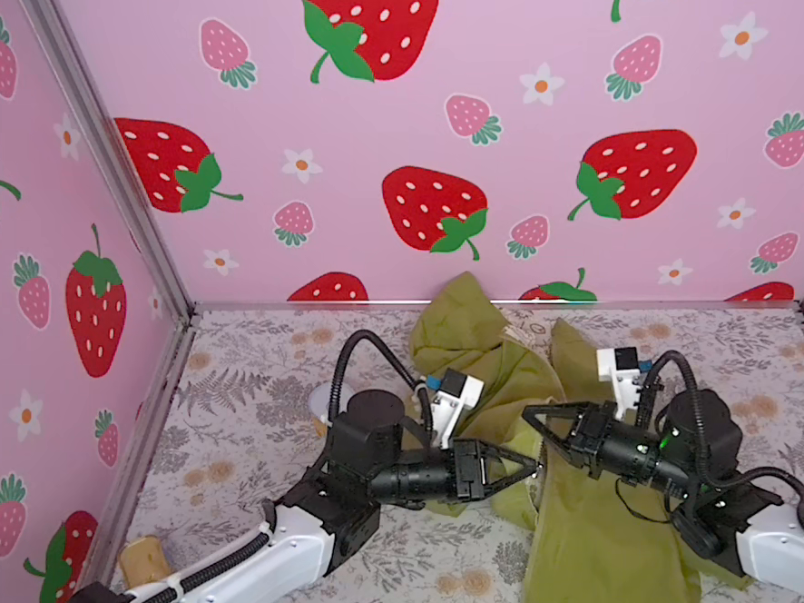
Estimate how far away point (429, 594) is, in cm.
90.0
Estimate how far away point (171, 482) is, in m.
1.008
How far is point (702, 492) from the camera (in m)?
0.646
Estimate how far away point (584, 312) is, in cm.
124.0
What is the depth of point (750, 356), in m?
1.169
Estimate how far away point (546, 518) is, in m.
0.908
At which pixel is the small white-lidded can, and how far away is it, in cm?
(319, 405), 102.5 cm
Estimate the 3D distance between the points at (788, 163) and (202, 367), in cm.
102.9
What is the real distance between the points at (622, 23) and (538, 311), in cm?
51.3
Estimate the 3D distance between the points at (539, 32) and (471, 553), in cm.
72.8
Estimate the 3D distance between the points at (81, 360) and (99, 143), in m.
0.319
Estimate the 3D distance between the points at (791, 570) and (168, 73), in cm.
98.5
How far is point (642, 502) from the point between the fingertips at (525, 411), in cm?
16.2
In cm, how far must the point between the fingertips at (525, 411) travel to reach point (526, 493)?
17.6
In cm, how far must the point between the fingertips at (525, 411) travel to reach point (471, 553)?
27.9
